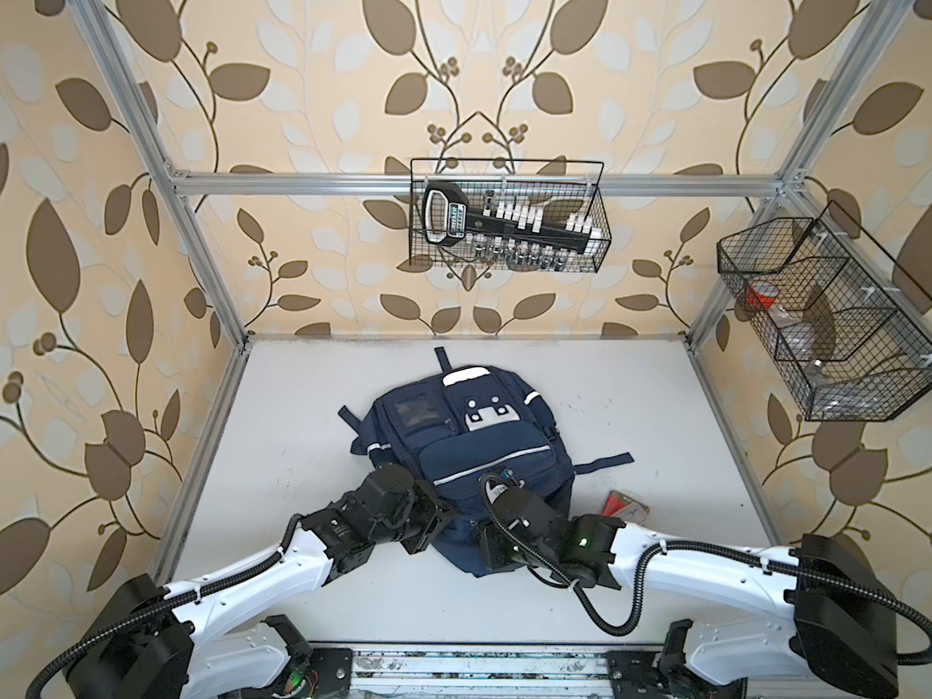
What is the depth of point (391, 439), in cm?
96.3
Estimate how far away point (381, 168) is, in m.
0.93
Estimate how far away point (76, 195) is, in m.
0.72
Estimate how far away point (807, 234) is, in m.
0.84
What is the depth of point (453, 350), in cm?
122.3
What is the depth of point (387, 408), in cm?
100.7
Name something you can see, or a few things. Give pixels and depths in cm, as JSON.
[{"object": "aluminium base rail", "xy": [551, 677], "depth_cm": 76.0}, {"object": "black socket wrench set", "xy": [505, 233], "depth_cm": 87.3}, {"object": "aluminium cage frame", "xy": [182, 184], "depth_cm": 93.3}]
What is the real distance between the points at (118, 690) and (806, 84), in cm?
126.0
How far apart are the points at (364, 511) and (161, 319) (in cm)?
60.7
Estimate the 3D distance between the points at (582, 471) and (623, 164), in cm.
61.0
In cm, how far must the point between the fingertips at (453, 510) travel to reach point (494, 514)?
21.8
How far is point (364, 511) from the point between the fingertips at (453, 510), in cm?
22.4
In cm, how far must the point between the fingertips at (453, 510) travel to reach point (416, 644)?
22.5
